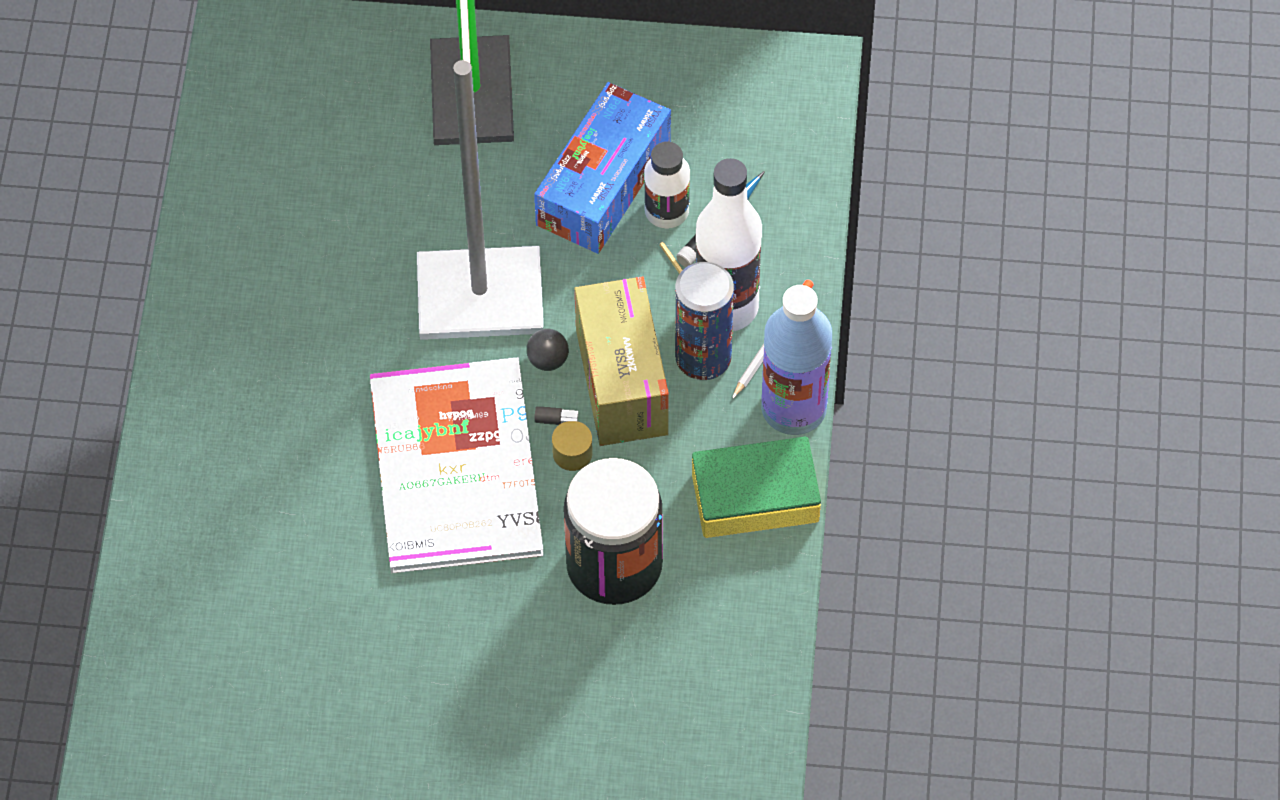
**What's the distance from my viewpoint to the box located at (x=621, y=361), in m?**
approx. 3.69 metres

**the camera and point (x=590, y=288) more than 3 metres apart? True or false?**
true

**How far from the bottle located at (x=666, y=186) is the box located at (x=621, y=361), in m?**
approx. 0.20 metres

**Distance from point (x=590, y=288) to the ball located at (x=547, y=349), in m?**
approx. 0.07 metres

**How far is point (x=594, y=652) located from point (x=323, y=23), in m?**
approx. 0.74 metres

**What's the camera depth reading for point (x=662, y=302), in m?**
approx. 3.81 metres

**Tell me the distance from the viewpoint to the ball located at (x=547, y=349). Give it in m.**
approx. 3.75 metres

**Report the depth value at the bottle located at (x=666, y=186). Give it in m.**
approx. 3.79 metres

